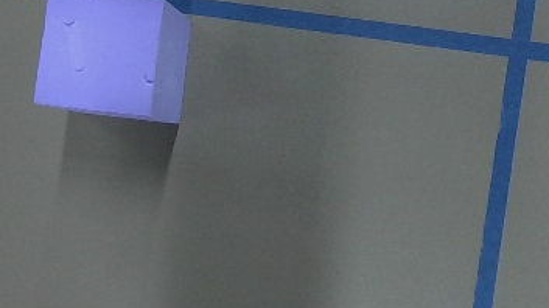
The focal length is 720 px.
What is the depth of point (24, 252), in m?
0.418
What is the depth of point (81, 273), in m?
0.413
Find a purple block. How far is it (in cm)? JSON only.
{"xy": [112, 59], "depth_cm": 35.8}
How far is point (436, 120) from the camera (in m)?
0.397
